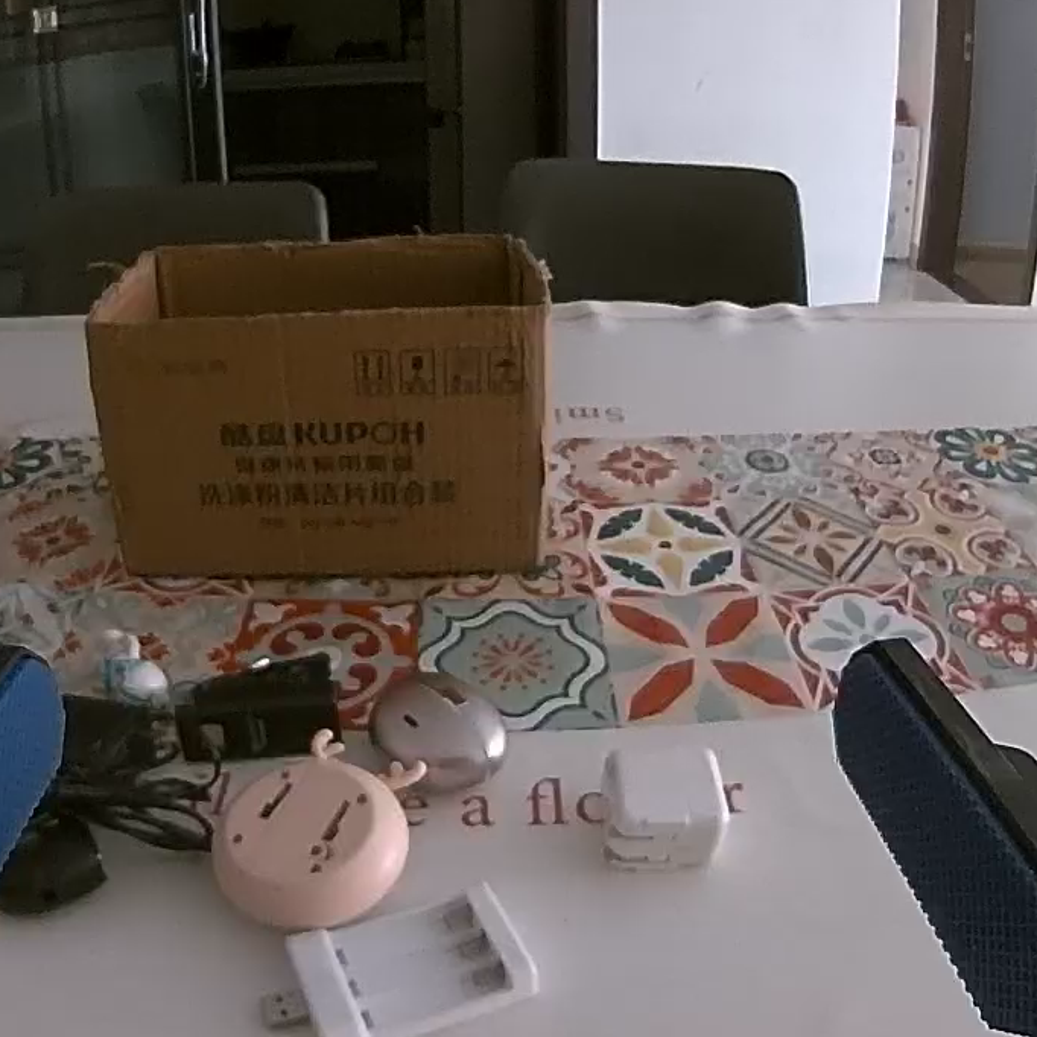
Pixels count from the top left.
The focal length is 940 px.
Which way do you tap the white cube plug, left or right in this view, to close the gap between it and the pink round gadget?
left
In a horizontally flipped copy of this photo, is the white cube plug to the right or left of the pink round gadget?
left
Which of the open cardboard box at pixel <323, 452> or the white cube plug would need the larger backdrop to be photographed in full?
the open cardboard box
